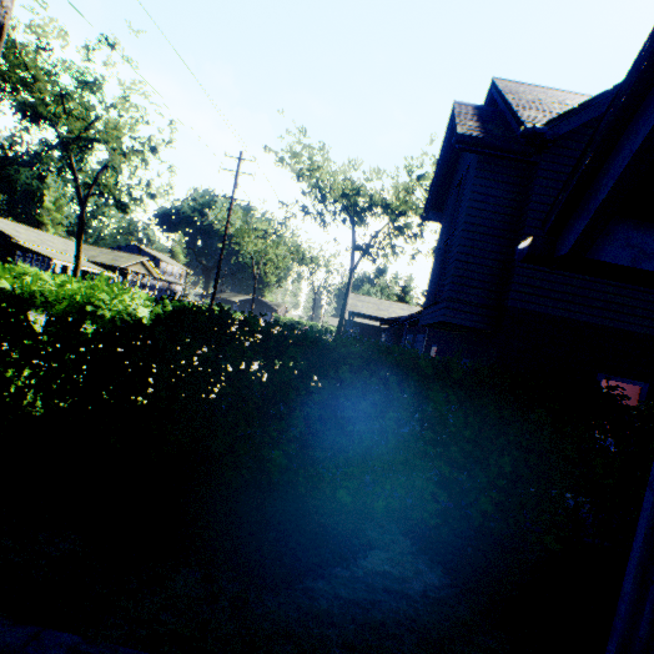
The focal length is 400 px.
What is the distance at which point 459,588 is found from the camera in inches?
152

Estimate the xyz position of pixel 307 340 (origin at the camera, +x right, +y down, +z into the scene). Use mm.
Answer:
(-237, 182, 5146)

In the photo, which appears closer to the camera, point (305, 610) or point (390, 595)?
point (305, 610)

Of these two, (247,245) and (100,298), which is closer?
(100,298)

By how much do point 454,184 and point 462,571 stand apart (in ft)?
33.5

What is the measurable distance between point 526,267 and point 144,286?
7518 centimetres

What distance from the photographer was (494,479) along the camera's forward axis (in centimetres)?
454

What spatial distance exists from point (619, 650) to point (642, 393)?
25.3 feet

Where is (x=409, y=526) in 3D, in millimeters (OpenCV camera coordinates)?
(1086, 2600, 4997)

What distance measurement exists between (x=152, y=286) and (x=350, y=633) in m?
80.6

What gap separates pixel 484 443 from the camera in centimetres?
477

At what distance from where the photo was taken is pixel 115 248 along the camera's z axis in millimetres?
78731

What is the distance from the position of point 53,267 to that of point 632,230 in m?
57.4

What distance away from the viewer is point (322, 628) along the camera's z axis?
301 cm

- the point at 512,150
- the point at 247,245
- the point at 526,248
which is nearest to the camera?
the point at 526,248

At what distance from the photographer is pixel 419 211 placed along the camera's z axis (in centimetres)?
2932

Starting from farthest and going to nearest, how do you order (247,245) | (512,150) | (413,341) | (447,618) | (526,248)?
(247,245)
(413,341)
(512,150)
(447,618)
(526,248)

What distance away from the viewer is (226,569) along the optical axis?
11.5 feet

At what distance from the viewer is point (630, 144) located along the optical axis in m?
1.83

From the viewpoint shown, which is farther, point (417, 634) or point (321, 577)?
point (321, 577)

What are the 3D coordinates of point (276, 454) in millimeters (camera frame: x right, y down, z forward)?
(-614, 1589, 4881)

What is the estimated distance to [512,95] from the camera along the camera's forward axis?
10833 millimetres

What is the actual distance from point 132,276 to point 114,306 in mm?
65132
